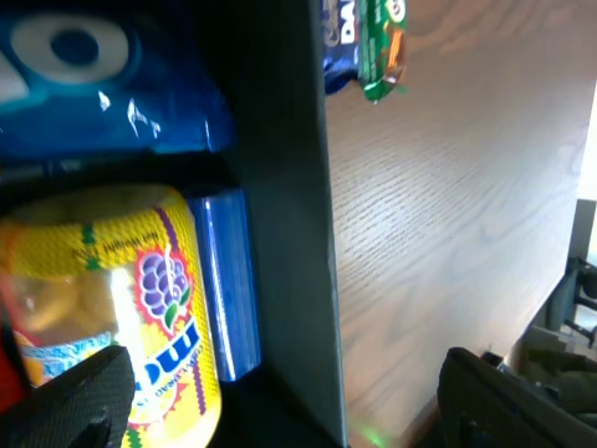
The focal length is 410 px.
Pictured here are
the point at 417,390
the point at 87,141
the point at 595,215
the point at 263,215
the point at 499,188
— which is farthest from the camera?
the point at 595,215

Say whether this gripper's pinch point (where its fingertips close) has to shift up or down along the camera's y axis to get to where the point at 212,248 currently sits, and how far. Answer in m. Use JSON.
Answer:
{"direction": "up", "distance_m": 0.025}

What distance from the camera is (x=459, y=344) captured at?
0.464m

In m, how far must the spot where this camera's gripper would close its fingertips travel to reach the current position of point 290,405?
0.106

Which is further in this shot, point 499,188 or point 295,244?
point 499,188

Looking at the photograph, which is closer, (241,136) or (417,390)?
(241,136)

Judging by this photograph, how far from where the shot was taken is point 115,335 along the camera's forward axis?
0.378 feet

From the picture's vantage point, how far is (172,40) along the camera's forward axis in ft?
0.407

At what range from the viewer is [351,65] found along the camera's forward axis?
0.208m

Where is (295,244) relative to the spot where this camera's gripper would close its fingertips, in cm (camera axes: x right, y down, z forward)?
(0.4, -2.7, 4.8)

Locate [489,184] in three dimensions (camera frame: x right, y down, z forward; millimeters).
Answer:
(197, -40, 423)

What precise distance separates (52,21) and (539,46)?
0.485 m

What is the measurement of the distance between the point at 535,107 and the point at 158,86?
48.0cm

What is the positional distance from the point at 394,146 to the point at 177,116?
19.1cm

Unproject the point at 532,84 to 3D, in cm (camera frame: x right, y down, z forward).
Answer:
(25.7, -15.3, 45.0)

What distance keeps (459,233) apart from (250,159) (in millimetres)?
305

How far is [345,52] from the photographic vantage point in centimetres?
20.1

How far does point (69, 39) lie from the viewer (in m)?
0.100

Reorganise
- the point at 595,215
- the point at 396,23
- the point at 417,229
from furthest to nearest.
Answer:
the point at 595,215 > the point at 417,229 > the point at 396,23

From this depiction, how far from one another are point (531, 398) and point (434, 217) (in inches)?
11.52

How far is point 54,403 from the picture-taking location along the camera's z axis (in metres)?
0.064

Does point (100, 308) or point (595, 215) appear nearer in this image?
point (100, 308)

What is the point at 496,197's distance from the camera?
1.461ft

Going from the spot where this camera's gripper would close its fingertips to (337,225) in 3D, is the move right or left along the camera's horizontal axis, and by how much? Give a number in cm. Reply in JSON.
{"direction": "right", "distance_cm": 2.9}

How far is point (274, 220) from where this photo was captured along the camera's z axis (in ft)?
0.480

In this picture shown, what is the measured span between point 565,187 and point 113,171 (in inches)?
27.90

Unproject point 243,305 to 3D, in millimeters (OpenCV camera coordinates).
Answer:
(-23, 34, 170)
